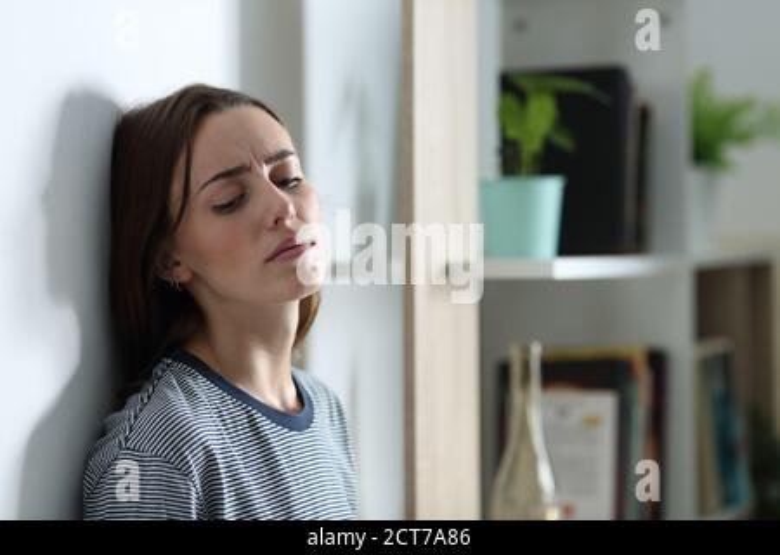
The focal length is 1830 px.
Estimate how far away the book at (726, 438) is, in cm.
330.3
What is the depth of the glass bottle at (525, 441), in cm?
260.7
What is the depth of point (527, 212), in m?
2.621
